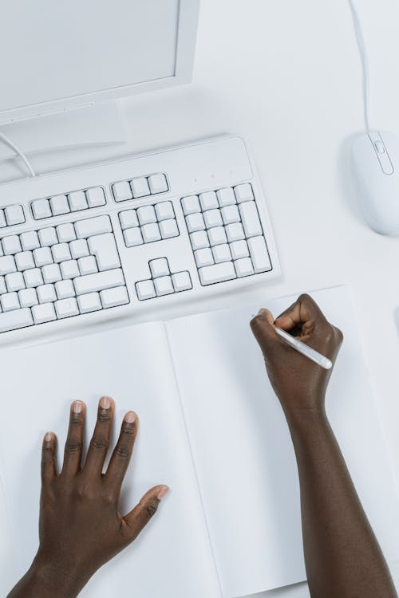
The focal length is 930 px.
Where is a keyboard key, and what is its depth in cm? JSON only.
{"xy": [99, 281], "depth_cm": 95.2}
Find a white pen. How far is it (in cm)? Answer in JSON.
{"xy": [305, 349], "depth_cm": 91.0}
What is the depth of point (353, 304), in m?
0.979
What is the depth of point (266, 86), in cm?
101.1
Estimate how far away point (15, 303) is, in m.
0.947
